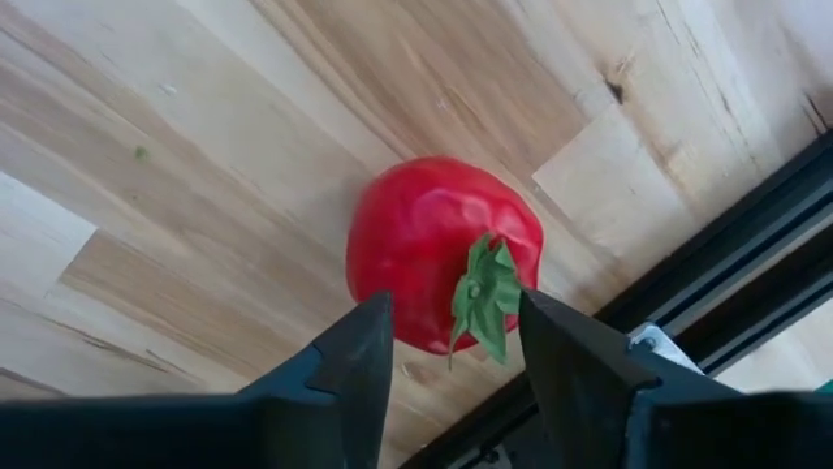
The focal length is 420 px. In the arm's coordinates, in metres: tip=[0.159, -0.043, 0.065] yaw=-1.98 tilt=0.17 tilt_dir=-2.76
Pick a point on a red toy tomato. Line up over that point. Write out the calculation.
Red toy tomato: at (447, 233)
Where the gripper would land: (451, 267)
Error right in the image ≈ -0.001 m
Error up in the image ≈ 0.009 m
Image right, in the arm's axes = (cos(yaw), sin(yaw)) = (cos(-1.98), sin(-1.98)) = (-0.398, -0.917)
Image up, in the arm's axes = (-sin(yaw), cos(yaw)) = (0.917, -0.398)
Move = error right × image right + error up × image up = -0.001 × (-0.398, -0.917) + 0.009 × (0.917, -0.398) = (0.009, -0.003) m
Goal = tip + move = (0.159, -0.043) + (0.009, -0.003) = (0.168, -0.046) m
Distance to move = √(0.009² + (-0.003)²) = 0.009 m
Lined up before moving (within 0.02 m)? 0.009 < 0.02, so yes
